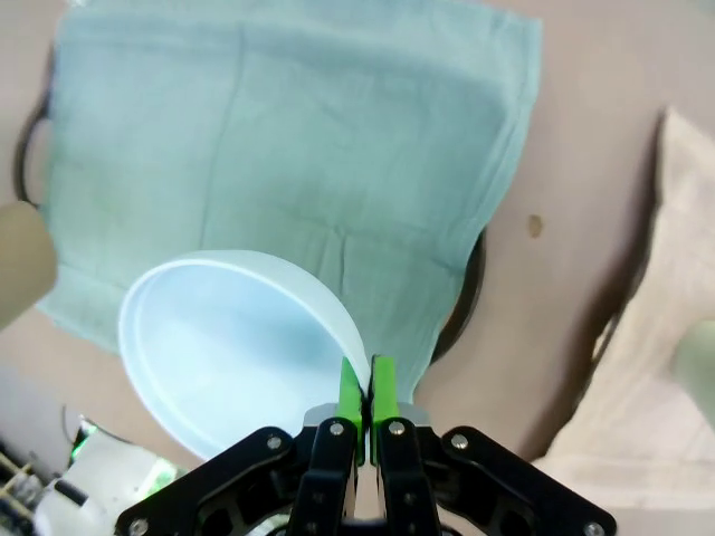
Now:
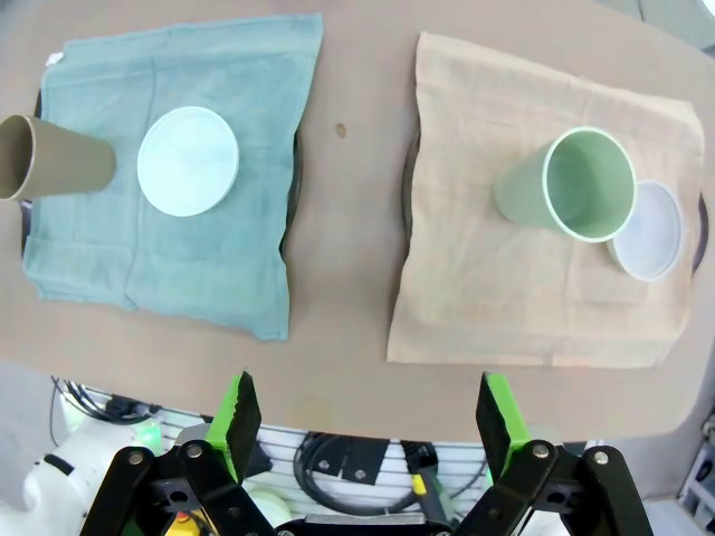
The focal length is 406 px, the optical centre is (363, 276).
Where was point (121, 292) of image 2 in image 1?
hidden
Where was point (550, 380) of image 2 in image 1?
[633, 518]
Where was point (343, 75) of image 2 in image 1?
[558, 140]
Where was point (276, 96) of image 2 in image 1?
[455, 152]
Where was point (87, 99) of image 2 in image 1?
[126, 69]
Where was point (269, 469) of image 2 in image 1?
hidden
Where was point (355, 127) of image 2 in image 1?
[555, 229]
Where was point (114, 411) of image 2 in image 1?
hidden
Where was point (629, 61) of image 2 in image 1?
out of view
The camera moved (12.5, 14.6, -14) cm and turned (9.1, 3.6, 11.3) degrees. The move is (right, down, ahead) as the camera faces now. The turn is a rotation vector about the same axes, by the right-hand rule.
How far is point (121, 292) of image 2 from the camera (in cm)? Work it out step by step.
Match in image 1: hidden, so can't triangulate
Estimated depth ~ 42.5 cm
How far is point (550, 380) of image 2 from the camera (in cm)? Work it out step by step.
Match in image 1: (633, 518)
Lens distortion: too large to triangulate
Estimated depth ~ 46.3 cm
